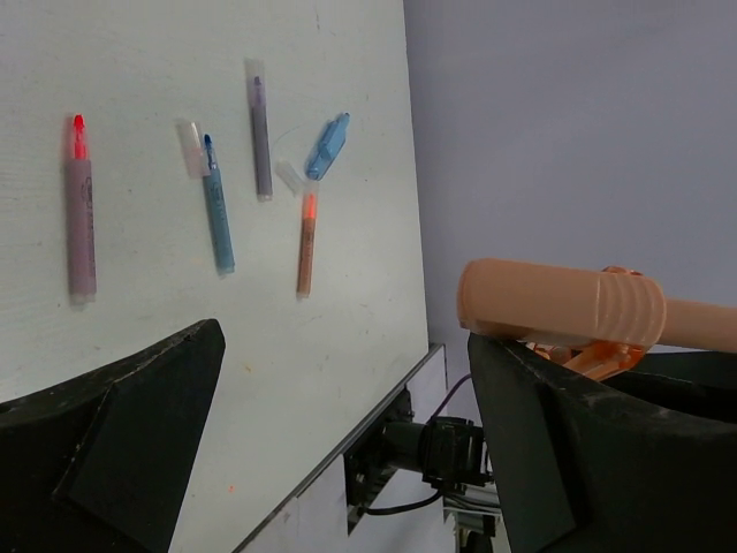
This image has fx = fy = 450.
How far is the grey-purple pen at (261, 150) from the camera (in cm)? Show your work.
Physical size ≈ 12.1 cm
Endpoints: (254, 60), (266, 200)
Size in pixels = √((266 - 254)² + (200 - 60)²) = 141 px
Distance = focal length · physical size / size in pixels = 450 · 12.1 / 141 = 38.6 cm
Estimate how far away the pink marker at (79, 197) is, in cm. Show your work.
Physical size ≈ 10.5 cm
Endpoints: (76, 115), (83, 302)
Size in pixels = √((83 - 76)² + (302 - 115)²) = 187 px
Distance = focal length · physical size / size in pixels = 450 · 10.5 / 187 = 25.3 cm
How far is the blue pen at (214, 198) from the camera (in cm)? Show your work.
Physical size ≈ 10.4 cm
Endpoints: (205, 135), (226, 272)
Size in pixels = √((226 - 205)² + (272 - 135)²) = 139 px
Distance = focal length · physical size / size in pixels = 450 · 10.4 / 139 = 33.7 cm
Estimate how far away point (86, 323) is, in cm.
26.2
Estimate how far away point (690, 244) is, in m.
0.655
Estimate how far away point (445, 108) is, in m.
0.766
